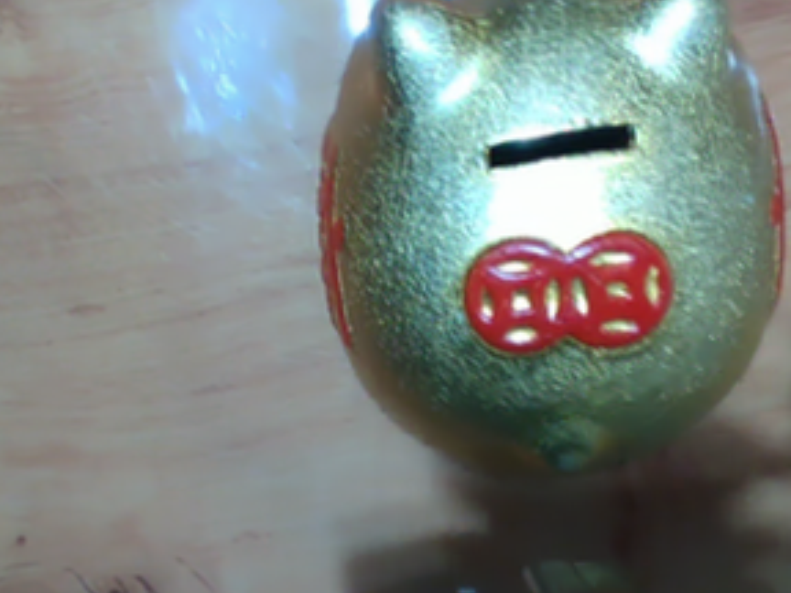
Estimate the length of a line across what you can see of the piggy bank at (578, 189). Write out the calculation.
Actual size: about 12.1 cm
Opposite edges: (322, 189), (781, 189)
Size in pixels = 781 - 322 = 459 px
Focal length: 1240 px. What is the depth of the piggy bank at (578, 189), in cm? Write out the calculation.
Distance from the camera = focal length * actual size / size in pixels = 1240 * 12.1 / 459 = 32.7 cm
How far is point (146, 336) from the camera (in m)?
0.433
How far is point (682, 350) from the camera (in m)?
0.314
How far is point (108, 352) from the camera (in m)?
0.434
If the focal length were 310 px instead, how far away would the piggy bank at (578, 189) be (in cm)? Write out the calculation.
Distance from the camera = focal length * actual size / size in pixels = 310 * 12.1 / 459 = 8.2 cm
